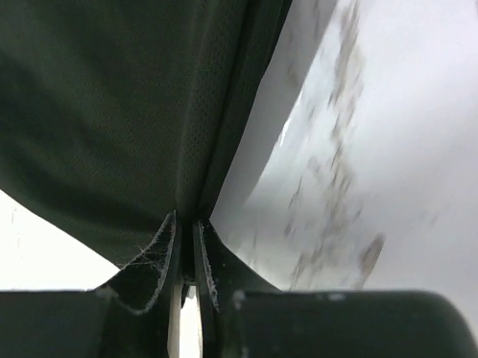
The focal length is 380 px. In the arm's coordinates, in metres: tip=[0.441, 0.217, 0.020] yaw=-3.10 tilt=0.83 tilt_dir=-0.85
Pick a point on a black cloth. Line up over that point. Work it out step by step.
Black cloth: pixel (89, 72)
Spot straight below the gripper: (194, 220)
Error right in the picture ≈ -0.053 m
Error up in the picture ≈ 0.058 m
Picture right, in the arm's axes = (cos(yaw), sin(yaw)) = (cos(-3.10), sin(-3.10)) = (-0.999, -0.042)
Picture up, in the arm's axes = (-sin(yaw), cos(yaw)) = (0.042, -0.999)
Move = error right × picture right + error up × picture up = -0.053 × (-0.999, -0.042) + 0.058 × (0.042, -0.999) = (0.055, -0.056) m
Goal = tip + move = (0.441, 0.217) + (0.055, -0.056) = (0.496, 0.161) m
Length of the move = √(0.055² + (-0.056)²) = 0.078 m
Lined up to begin with (within 0.02 m)? 0.078 ≥ 0.02, so no
